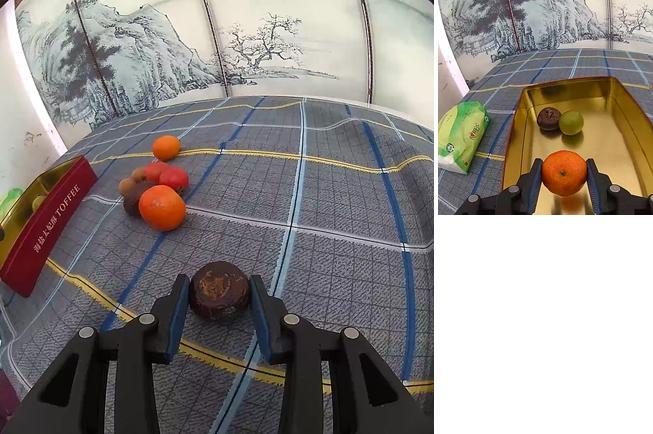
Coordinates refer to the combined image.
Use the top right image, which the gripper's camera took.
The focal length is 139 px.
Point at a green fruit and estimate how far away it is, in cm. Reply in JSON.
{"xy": [571, 122], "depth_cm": 19.8}
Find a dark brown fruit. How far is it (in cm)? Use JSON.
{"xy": [548, 118], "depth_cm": 21.5}
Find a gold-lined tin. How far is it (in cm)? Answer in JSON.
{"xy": [644, 136], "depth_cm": 16.6}
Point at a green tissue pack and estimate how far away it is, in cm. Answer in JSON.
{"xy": [458, 136], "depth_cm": 17.8}
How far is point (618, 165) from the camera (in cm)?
17.4
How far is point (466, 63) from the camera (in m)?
0.686
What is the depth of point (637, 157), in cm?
17.4
